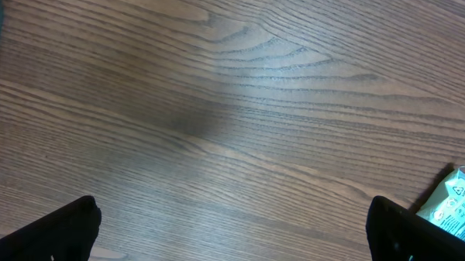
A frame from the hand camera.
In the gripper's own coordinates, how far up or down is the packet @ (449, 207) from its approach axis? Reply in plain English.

The gripper's vertical error to the packet @ (449, 207), expressed in its own frame, is 14.5 centimeters down.

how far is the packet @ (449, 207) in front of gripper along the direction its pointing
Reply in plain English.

The forward distance from the fingertips along the approach axis to the packet @ (449, 207) is 14.8 centimeters.

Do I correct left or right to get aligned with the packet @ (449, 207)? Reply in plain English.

To line up with the packet @ (449, 207), the gripper must shift right.

